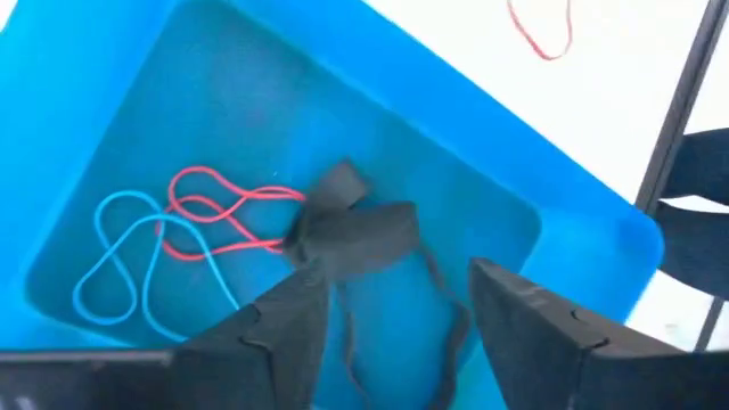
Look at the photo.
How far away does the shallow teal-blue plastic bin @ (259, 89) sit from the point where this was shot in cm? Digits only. 17.3
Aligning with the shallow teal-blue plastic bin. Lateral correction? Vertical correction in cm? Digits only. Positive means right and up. [-6.2, 4.9]
